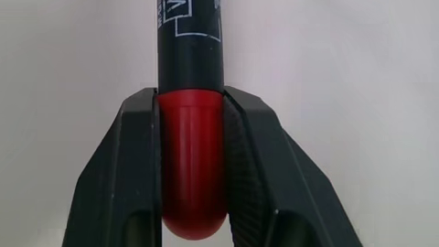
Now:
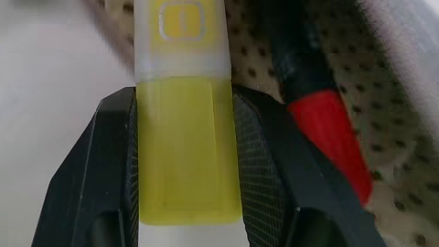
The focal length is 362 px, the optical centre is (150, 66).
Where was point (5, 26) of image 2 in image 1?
out of view
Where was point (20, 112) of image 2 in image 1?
out of view
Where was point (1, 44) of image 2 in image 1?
out of view
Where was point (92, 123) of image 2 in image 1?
on the gripper
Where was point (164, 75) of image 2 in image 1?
moved
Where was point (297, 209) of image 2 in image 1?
on the gripper
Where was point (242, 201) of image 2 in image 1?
on the gripper
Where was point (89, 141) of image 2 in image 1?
on the gripper
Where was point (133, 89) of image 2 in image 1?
on the gripper
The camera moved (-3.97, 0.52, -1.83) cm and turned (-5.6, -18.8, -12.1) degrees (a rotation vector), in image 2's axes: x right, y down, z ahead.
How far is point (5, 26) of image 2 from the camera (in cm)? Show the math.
In image 1: out of view, so can't triangulate
Estimated depth: about 14.7 cm
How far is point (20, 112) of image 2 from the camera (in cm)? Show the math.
In image 1: out of view, so can't triangulate
Estimated depth: about 13.7 cm
